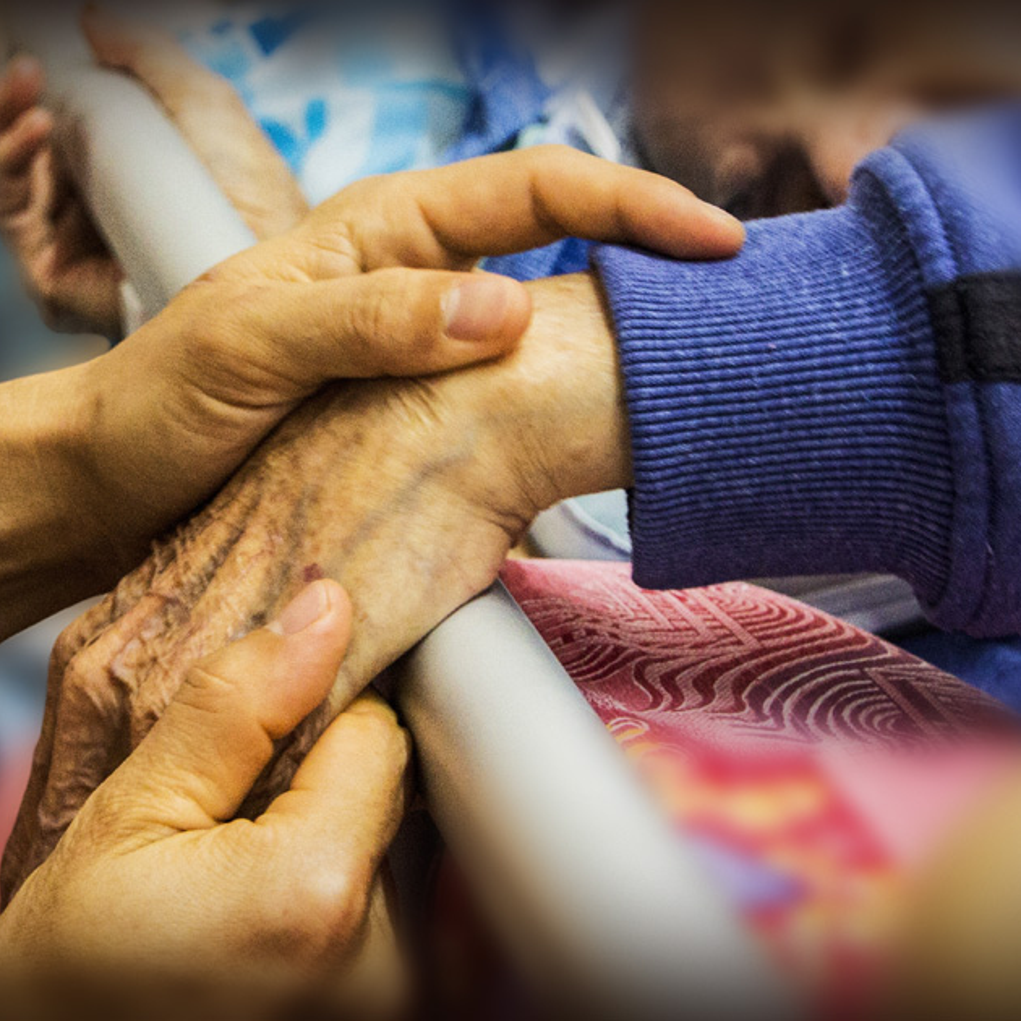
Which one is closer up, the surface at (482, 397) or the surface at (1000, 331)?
The surface at (1000, 331) is nearer.
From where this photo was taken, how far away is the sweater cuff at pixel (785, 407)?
The depth is 31.9 cm.
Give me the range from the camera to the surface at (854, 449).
Its depth is about 31.8 cm.
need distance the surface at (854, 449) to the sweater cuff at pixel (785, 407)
It's about 2.0 cm.
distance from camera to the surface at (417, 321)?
Looks like 32.9 cm.
